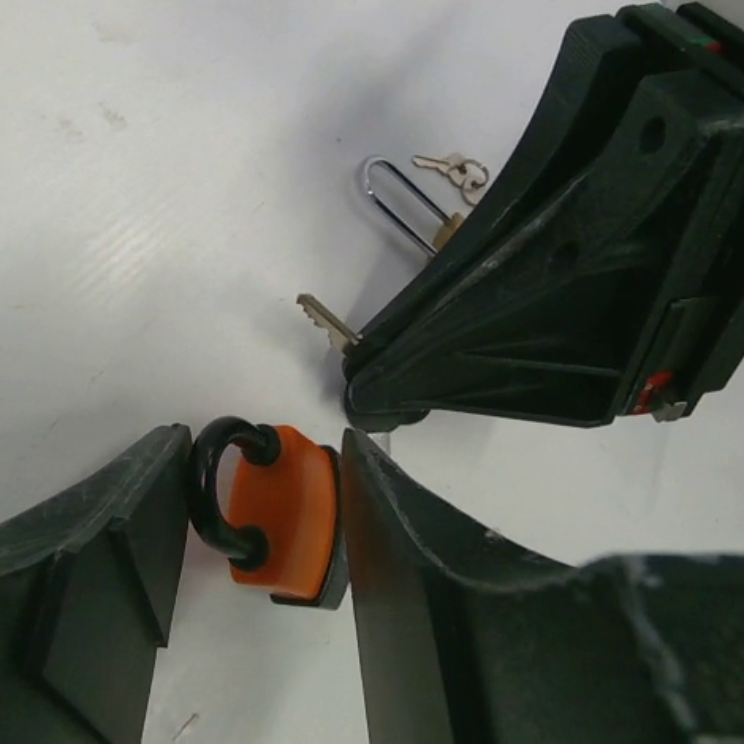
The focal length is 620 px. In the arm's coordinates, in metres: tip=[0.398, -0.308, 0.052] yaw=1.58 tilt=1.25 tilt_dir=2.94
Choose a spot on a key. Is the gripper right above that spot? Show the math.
Key: pixel (342, 336)
Where the gripper would land: (245, 443)
Error right in the picture ≈ 0.043 m
Error up in the picture ≈ 0.043 m
Picture right, in the arm's axes = (cos(yaw), sin(yaw)) = (cos(1.58), sin(1.58)) = (-0.009, 1.000)
Picture up, in the arm's axes = (-sin(yaw), cos(yaw)) = (-1.000, -0.009)
Move = error right · picture right + error up · picture up = 0.043 · (-0.009, 1.000) + 0.043 · (-1.000, -0.009) = (-0.043, 0.043) m
Target = tip + move = (0.398, -0.308) + (-0.043, 0.043) = (0.355, -0.265) m
Length of the move = √((-0.043)² + 0.043²) = 0.061 m
Lined up (within 0.02 m)? 0.061 ≥ 0.02, so no
